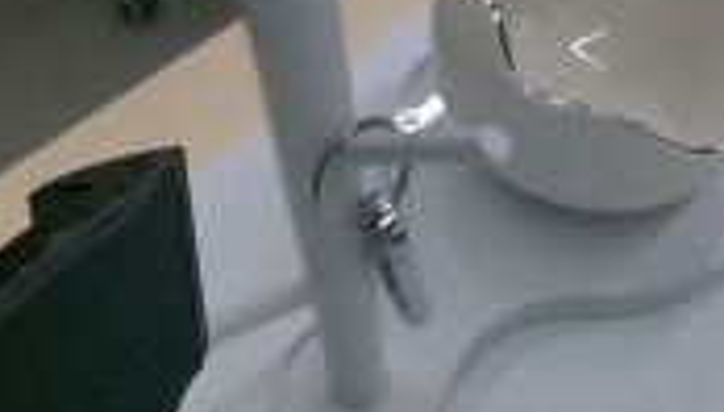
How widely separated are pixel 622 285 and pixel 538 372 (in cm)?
4.5

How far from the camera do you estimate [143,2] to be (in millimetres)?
1412

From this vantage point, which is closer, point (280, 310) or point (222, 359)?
point (280, 310)

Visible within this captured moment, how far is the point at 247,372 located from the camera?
337mm

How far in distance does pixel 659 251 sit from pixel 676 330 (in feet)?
0.101

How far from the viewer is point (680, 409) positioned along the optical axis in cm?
31.0

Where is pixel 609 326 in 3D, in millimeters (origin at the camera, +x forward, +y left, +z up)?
(333, -93, -46)

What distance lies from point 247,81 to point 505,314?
0.192 meters

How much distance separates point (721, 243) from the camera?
0.336 meters

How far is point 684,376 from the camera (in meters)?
0.317

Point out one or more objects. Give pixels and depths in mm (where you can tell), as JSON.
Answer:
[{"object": "small metal ring", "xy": [380, 235]}, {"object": "bowl", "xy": [617, 56], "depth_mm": 370}]

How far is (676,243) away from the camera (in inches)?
13.31

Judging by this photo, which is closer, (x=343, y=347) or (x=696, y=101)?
(x=343, y=347)

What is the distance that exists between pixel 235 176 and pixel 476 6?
143 mm

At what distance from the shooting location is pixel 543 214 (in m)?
0.352

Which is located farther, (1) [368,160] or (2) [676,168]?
(2) [676,168]

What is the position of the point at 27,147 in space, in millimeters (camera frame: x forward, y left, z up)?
(1303, 432, 81)

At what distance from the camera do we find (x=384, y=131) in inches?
8.09
